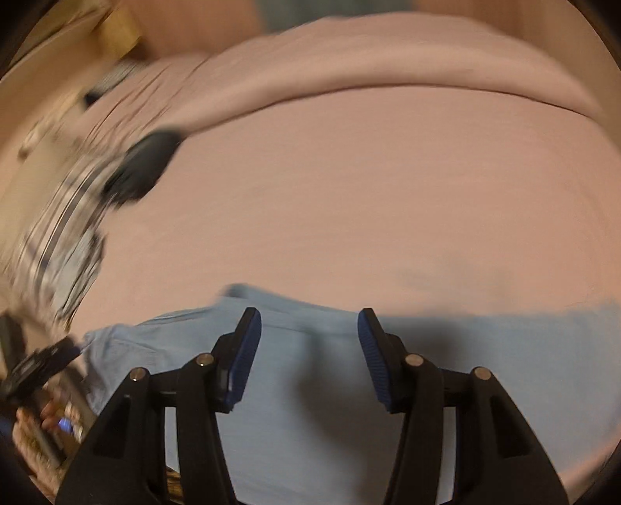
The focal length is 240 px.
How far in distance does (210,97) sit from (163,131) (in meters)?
0.154

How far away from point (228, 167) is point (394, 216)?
272 mm

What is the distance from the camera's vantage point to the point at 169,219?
33.8cm

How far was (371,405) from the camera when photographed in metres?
0.138

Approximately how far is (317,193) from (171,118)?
1.764 ft

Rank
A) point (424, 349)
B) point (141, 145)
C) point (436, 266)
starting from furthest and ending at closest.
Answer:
1. point (141, 145)
2. point (436, 266)
3. point (424, 349)

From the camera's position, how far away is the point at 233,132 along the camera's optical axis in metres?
0.419

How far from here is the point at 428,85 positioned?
31.6 cm

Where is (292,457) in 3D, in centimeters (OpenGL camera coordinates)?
(-1.4, -15.4, -13.2)

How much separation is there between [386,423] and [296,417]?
0.065 meters

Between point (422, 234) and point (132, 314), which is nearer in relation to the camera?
point (422, 234)

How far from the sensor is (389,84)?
1.132ft

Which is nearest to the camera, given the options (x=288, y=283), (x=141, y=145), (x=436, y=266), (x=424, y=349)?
(x=424, y=349)

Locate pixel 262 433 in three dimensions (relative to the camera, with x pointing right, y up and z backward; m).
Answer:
(-0.037, -0.141, -0.146)

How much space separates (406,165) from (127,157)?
603 millimetres

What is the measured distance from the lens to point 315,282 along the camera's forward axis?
20.7cm

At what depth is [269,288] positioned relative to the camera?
0.712 feet

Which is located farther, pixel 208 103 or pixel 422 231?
pixel 208 103

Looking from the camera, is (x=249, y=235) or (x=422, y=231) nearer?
(x=422, y=231)

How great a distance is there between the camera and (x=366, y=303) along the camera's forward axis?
0.181 m

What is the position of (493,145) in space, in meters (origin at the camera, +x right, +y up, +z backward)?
(0.228, 0.133, -0.212)

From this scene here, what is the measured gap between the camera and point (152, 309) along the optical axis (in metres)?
0.255

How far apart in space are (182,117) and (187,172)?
24.1cm
